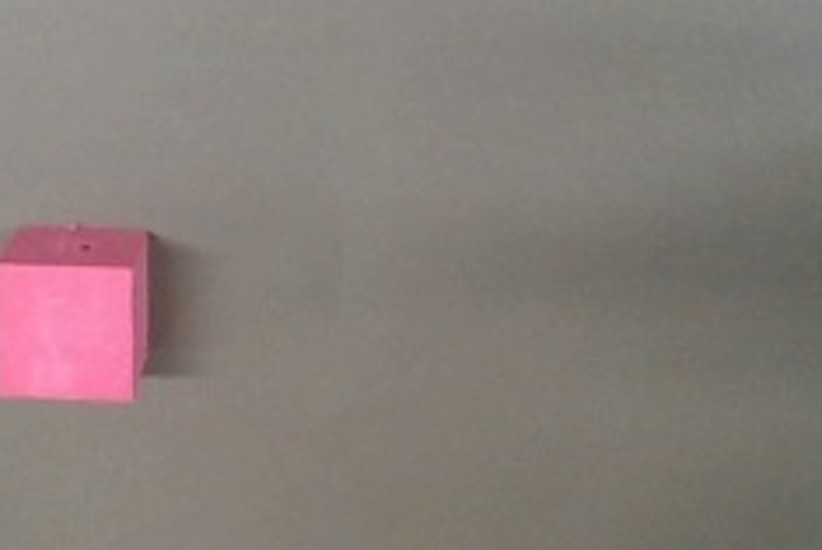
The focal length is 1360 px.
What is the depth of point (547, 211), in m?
0.607
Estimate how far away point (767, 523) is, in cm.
63.3
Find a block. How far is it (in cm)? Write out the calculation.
Position in the image: (64, 278)
Edge pixels: (69, 225), (69, 397)
Apparent size = 397 − 225 = 172 px
Physical size ≈ 7.6 cm
Distance = focal length × physical size ÷ apparent size = 1360 × 7.6 ÷ 172 = 60.1 cm
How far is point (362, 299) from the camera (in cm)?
61.9
